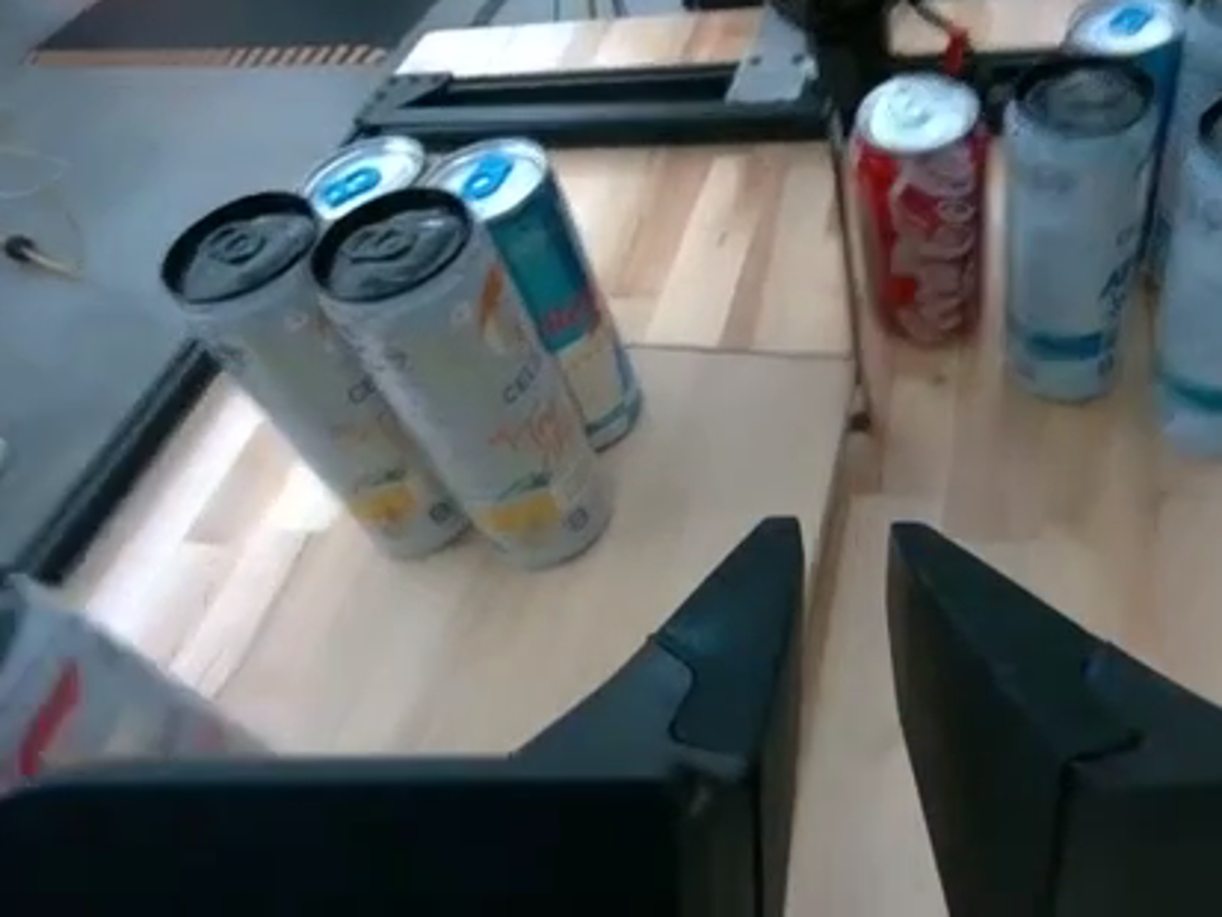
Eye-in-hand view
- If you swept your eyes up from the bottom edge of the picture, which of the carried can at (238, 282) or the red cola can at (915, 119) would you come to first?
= the carried can
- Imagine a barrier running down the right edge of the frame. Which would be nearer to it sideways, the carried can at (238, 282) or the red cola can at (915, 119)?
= the red cola can
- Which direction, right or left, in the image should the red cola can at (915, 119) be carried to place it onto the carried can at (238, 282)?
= left
